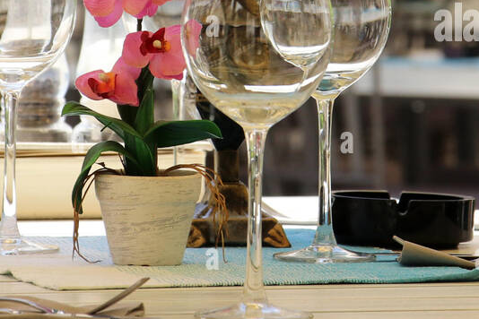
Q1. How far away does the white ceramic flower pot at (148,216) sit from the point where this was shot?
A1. 139.5 cm

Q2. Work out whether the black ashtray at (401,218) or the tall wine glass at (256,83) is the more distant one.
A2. the black ashtray

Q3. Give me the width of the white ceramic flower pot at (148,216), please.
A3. 7.5 cm

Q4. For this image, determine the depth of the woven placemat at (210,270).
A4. 138.7 cm

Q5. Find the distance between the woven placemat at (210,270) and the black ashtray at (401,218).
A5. 16.6 cm

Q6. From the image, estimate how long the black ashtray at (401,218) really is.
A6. 10.4 cm

